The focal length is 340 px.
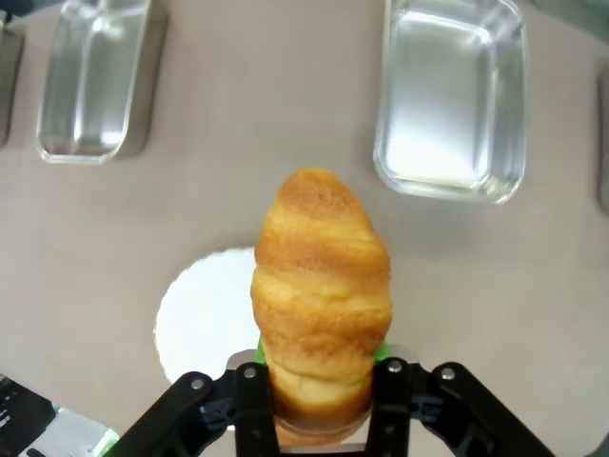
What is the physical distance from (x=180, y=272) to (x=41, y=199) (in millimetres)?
222

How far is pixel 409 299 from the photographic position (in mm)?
324

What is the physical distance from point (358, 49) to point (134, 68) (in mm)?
206

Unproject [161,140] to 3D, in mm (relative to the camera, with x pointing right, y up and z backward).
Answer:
(-146, 97, -319)

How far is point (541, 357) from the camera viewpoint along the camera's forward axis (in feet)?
1.053

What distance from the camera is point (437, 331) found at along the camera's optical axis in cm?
32.7

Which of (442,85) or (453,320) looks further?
(453,320)

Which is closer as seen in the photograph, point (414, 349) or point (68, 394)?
point (414, 349)

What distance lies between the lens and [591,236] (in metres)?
0.292

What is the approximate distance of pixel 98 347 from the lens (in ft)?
1.221

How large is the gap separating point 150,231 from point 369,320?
296 millimetres

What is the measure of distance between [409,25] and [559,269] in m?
0.298

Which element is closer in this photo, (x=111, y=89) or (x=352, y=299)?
(x=352, y=299)

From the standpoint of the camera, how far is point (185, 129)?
12.39 inches

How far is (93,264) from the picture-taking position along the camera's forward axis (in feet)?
1.151

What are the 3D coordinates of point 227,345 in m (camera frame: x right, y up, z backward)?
(-0.080, -0.114, -0.339)

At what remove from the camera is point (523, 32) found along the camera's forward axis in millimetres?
218
